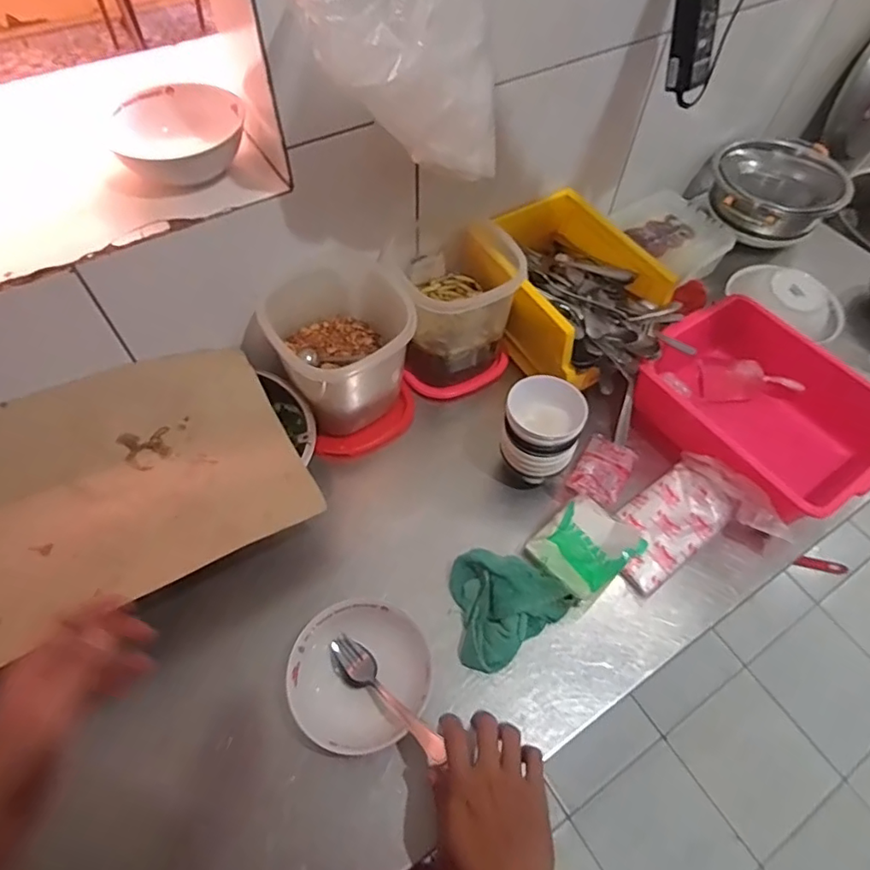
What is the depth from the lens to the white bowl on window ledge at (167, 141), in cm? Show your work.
Edge pixels: (105, 134), (241, 134)
Physical size across the view: about 15.2 cm
Apparent size = 241 - 105 = 136 px
Focal length: about 560 px
Depth = focal length * physical size / apparent size = 560 * 15.2 / 136 = 62.6 cm
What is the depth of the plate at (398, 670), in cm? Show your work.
Edge pixels: (358, 599), (358, 756)
Physical size across the view: about 16.9 cm
Apparent size = 756 - 599 = 157 px
Depth = focal length * physical size / apparent size = 560 * 16.9 / 157 = 60.3 cm
